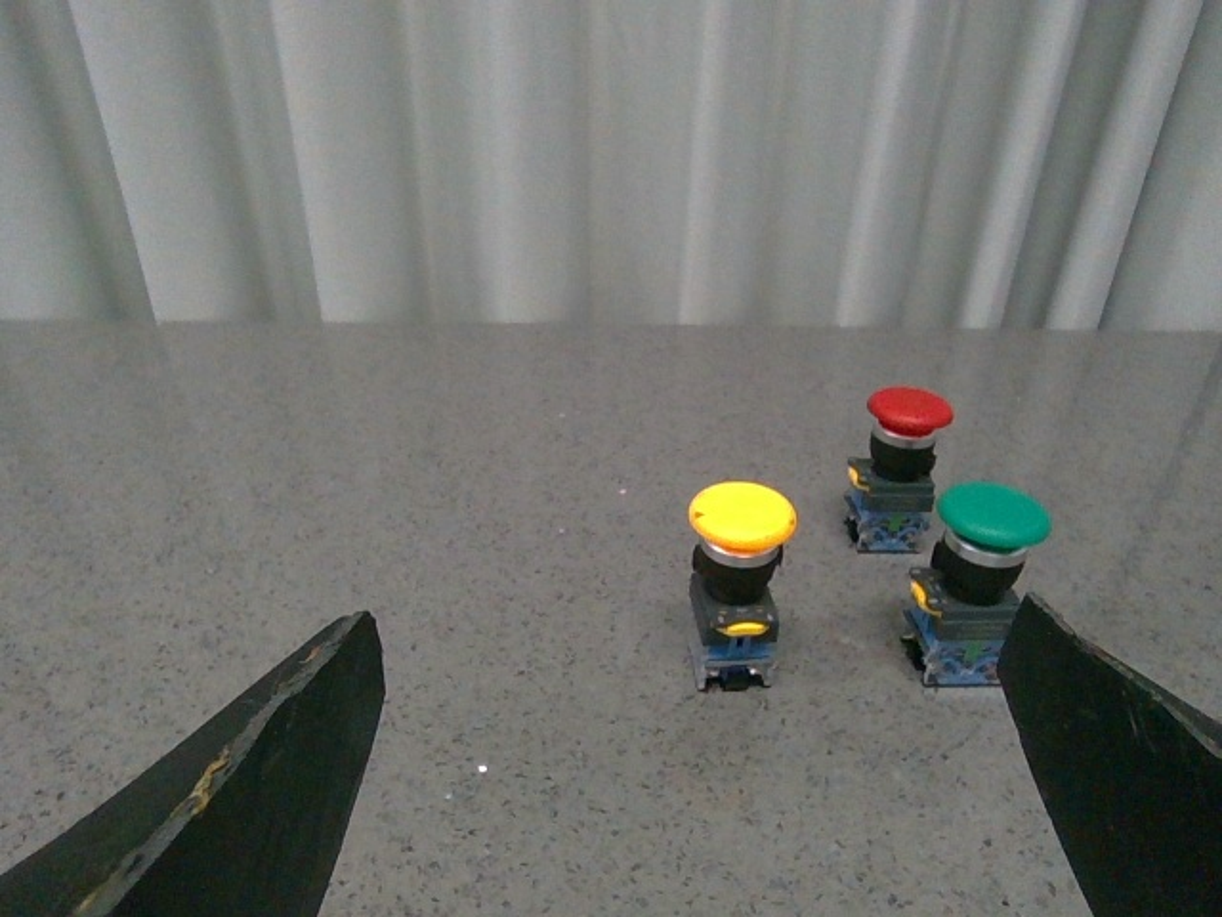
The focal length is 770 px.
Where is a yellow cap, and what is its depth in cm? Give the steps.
Location: (739, 516)
Endpoints: (690, 517), (795, 517)
Apparent size = 795 − 690 = 105 px
True size ≈ 3.7 cm
Depth = focal length × true size ÷ apparent size = 770 × 3.7 ÷ 105 = 27.1 cm
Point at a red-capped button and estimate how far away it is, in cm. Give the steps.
Location: (909, 411)
Endpoints: (867, 406), (952, 417)
Apparent size = √((952 − 867)² + (417 − 406)²) = 86 px
True size ≈ 3.7 cm
Depth = focal length × true size ÷ apparent size = 770 × 3.7 ÷ 86 = 33.1 cm
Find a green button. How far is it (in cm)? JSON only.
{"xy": [995, 516], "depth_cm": 27.3}
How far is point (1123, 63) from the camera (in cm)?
58.7
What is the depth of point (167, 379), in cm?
57.3
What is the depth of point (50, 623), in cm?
33.0
